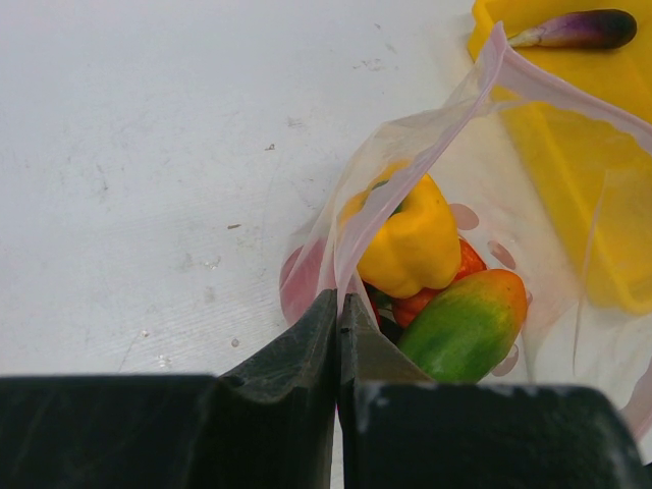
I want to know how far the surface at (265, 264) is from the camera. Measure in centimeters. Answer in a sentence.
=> Along the camera's viewing axis, the surface at (265, 264) is 42 cm out.
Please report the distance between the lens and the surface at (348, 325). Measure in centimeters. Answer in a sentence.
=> The surface at (348, 325) is at a depth of 11 cm.
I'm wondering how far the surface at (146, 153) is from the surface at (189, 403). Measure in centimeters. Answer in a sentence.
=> A straight line from the surface at (189, 403) to the surface at (146, 153) would be 45 cm long.
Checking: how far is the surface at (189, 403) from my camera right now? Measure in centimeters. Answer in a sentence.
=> The surface at (189, 403) lies at roughly 3 cm from the camera.
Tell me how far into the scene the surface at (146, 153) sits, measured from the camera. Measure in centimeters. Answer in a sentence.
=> Along the camera's viewing axis, the surface at (146, 153) is 44 cm out.
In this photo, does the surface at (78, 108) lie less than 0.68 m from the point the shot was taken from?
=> Yes
